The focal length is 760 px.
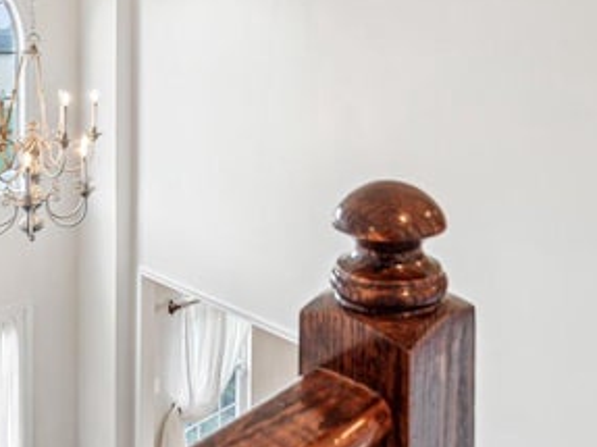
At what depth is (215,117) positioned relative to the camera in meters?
4.66

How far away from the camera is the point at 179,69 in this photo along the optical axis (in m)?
4.94

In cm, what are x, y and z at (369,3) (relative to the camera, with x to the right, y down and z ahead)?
(33, -104, 360)

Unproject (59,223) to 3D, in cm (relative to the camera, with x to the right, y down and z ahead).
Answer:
(-182, 0, 577)

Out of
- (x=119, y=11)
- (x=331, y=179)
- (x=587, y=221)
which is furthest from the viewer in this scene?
(x=119, y=11)

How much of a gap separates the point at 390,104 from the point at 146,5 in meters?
2.44

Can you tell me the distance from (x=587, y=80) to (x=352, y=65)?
4.04 feet

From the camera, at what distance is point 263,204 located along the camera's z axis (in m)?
4.35

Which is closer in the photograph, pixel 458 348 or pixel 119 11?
pixel 458 348

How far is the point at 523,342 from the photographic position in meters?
3.06

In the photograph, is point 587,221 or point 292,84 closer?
point 587,221

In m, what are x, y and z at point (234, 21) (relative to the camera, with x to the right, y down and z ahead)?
(-0.38, -1.18, 4.46)

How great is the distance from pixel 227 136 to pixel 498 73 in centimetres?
193

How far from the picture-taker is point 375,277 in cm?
56

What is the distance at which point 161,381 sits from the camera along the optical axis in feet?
19.0

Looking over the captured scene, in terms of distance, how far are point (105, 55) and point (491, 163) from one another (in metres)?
3.36

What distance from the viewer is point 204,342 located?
6010mm

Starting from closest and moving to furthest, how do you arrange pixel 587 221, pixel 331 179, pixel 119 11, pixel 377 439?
pixel 377 439
pixel 587 221
pixel 331 179
pixel 119 11

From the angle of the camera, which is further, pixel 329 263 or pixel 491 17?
pixel 329 263

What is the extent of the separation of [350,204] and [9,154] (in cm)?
519

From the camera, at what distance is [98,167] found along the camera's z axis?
18.3ft

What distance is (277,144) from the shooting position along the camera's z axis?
4.20 m

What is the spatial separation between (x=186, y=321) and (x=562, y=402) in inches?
138
